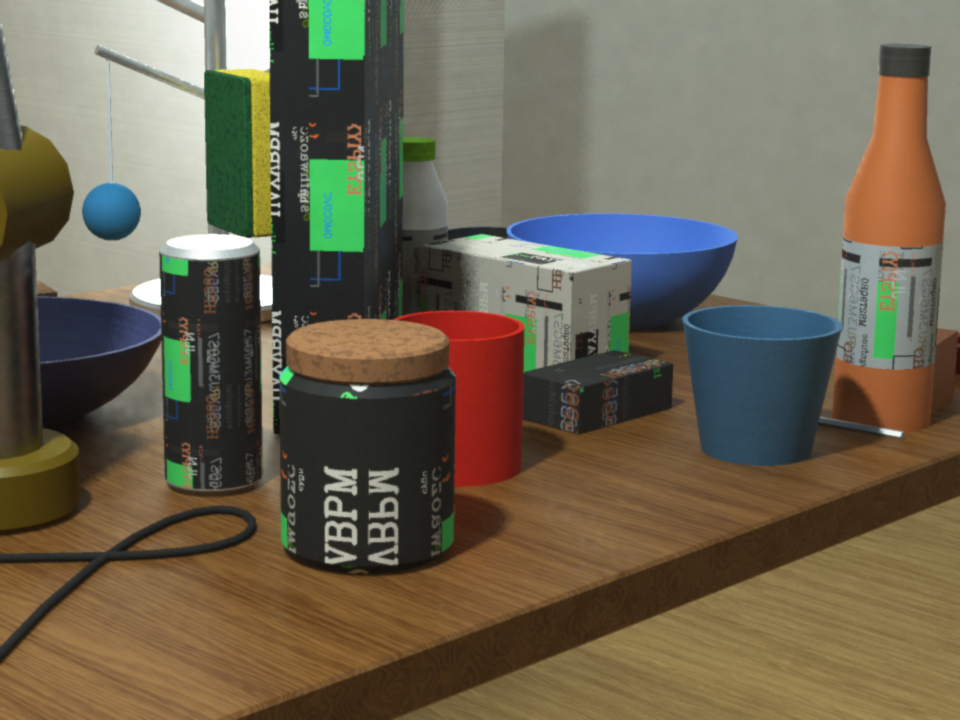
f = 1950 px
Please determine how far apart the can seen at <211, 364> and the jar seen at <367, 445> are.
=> Straight line: 14.9 centimeters.
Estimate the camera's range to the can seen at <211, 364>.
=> The can seen at <211, 364> sits about 102.7 centimeters away.
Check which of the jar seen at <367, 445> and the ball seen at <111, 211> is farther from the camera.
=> I'd go with the ball.
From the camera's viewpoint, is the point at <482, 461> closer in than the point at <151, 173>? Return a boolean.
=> True
